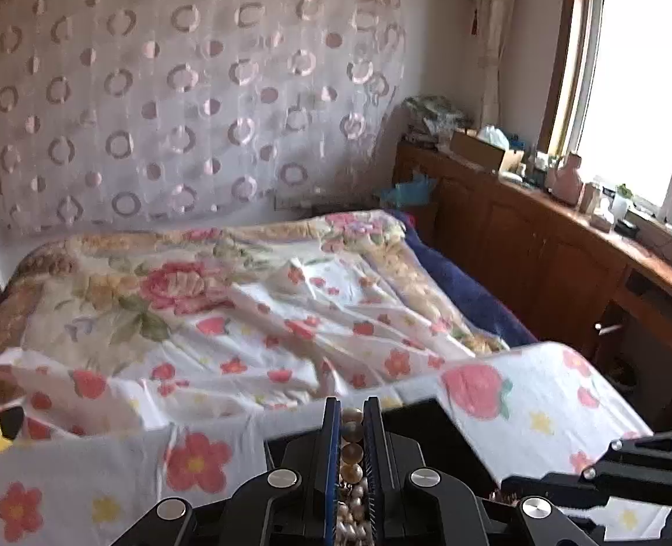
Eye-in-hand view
closer: the surface at (44, 344) or the surface at (356, 185): the surface at (44, 344)
closer: the surface at (213, 450) or the surface at (530, 406): the surface at (213, 450)
closer: the surface at (492, 204) or the surface at (286, 123): the surface at (492, 204)
measured distance the surface at (44, 344) to the surface at (530, 406): 0.89 m
the surface at (422, 213) distance from viewpoint: 1.82 m
the surface at (213, 450) → the surface at (492, 204) length: 1.59 m
the surface at (356, 185) distance from the surface at (286, 123): 0.57 m
